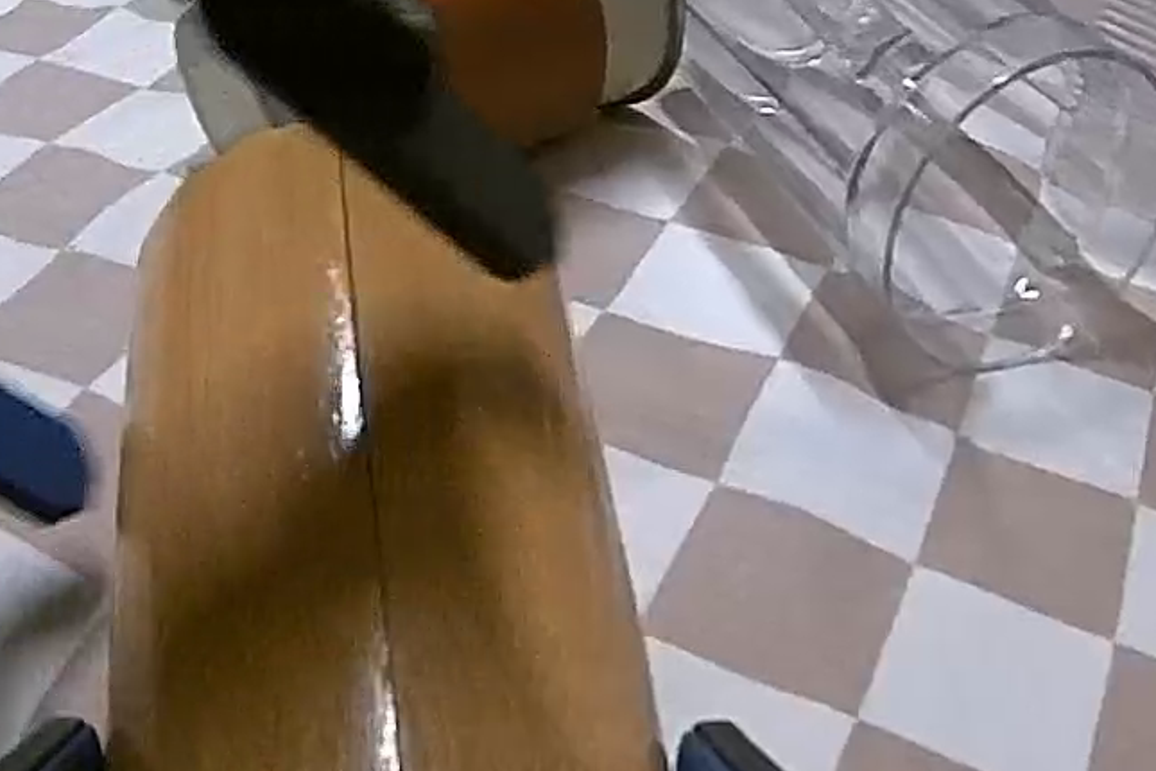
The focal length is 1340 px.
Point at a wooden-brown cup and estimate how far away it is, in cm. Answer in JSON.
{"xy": [379, 610], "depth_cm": 13.0}
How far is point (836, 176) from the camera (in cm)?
28.2
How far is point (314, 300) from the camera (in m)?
0.16
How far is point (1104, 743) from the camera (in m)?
0.20
